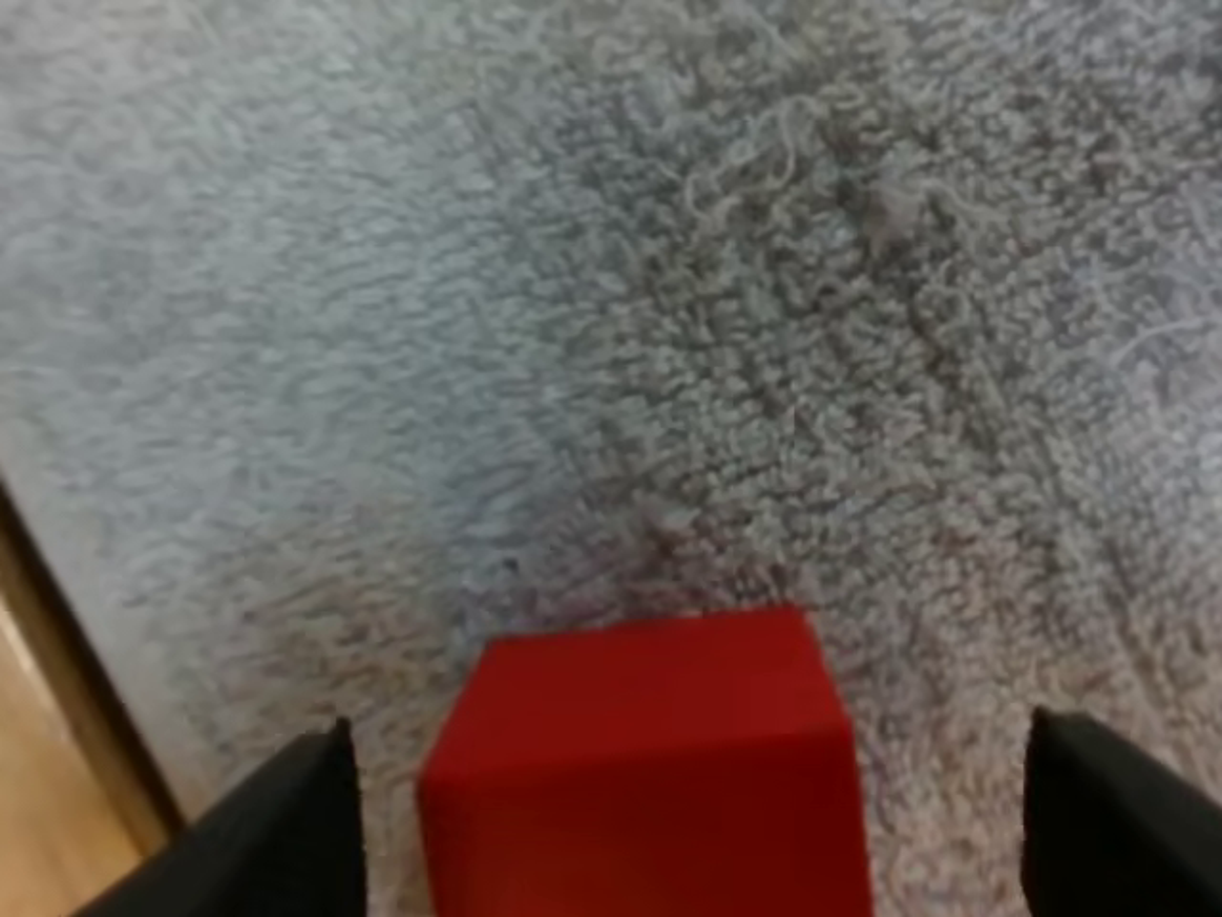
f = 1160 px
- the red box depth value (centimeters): 10
